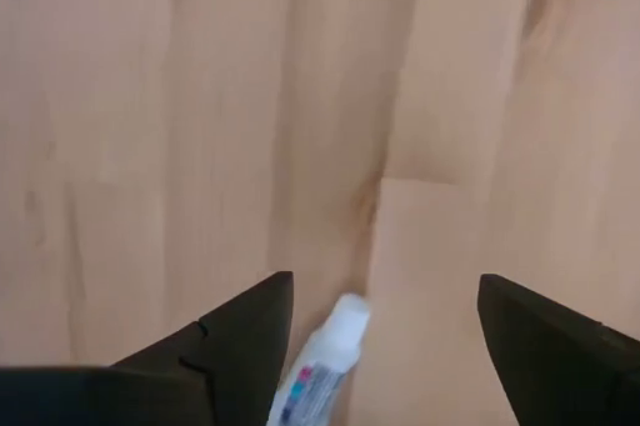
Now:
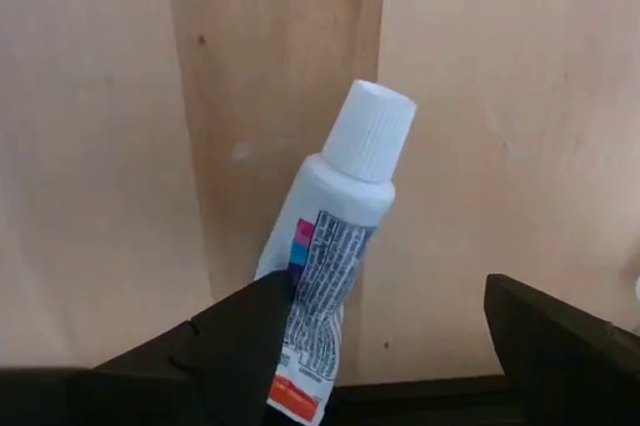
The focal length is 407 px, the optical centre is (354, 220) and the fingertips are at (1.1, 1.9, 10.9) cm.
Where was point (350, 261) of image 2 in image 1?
[328, 392]
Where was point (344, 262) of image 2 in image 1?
[324, 393]
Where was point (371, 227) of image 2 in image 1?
[343, 372]
